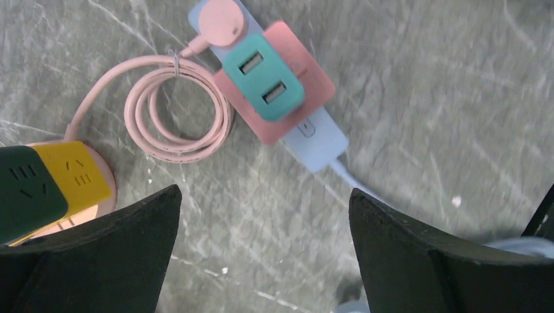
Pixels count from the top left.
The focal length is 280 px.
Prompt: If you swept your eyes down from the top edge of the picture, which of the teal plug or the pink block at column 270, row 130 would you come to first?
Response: the teal plug

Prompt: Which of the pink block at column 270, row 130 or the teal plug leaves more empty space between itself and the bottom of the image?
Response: the teal plug

